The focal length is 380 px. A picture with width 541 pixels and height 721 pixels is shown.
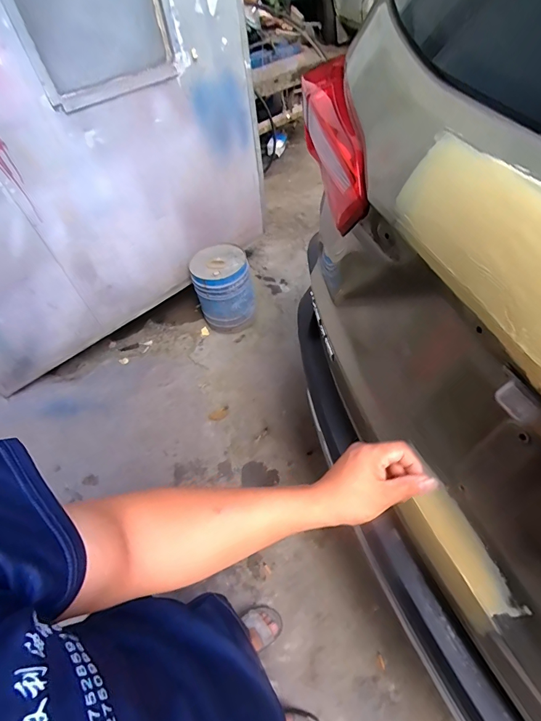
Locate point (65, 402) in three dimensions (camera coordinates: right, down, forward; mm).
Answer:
(-945, 192, 1738)

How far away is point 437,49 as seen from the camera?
637 mm

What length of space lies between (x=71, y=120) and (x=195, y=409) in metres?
1.136

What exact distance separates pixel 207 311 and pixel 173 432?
24.36 inches

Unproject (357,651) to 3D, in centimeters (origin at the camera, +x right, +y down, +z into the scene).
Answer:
(26.0, 87.2, 113.1)

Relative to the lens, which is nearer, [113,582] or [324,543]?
[113,582]

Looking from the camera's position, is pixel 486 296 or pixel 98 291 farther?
pixel 98 291

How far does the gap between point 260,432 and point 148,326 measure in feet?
2.976

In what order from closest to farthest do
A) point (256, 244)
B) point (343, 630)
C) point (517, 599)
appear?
1. point (517, 599)
2. point (343, 630)
3. point (256, 244)

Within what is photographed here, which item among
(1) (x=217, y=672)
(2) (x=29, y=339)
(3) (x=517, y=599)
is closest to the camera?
(1) (x=217, y=672)

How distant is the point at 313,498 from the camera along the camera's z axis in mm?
391

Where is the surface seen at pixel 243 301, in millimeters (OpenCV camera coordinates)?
(-135, -294, 1860)

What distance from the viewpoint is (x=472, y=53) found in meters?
0.655

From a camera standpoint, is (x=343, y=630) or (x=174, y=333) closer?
(x=343, y=630)

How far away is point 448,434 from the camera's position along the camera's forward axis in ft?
1.555

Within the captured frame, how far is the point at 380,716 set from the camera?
105.7cm

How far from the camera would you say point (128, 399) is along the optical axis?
5.616 ft

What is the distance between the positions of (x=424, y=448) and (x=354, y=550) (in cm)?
99.4

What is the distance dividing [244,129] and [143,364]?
118.7 cm

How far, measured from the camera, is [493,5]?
60.4cm

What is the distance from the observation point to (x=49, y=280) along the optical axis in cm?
140.2

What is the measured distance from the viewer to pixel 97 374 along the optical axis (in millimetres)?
1860

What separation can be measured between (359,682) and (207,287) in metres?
1.514
